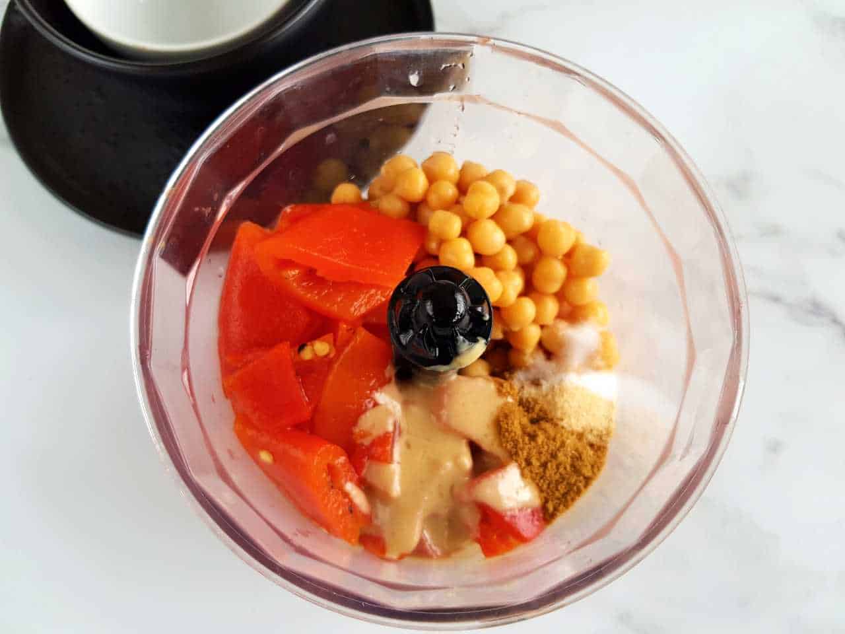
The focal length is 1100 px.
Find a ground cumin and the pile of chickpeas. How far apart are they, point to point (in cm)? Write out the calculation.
Ground cumin: at (549, 450), depth ≈ 28.2 cm
Pile of chickpeas: at (498, 251), depth ≈ 30.2 cm
Offset in the image plane ≈ 5.4 cm
Depth offset = 30.2 - 28.2 = 2.0 cm
Total distance = √(offset in the image plane² + depth offset²) = √(5.4² + 2.0²) = 5.8 cm
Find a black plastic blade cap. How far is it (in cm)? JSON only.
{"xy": [438, 317], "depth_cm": 26.8}
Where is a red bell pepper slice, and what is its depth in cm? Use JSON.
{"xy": [349, 245], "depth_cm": 28.5}
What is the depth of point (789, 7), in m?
0.350
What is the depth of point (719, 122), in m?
0.342
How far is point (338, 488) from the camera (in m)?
0.278
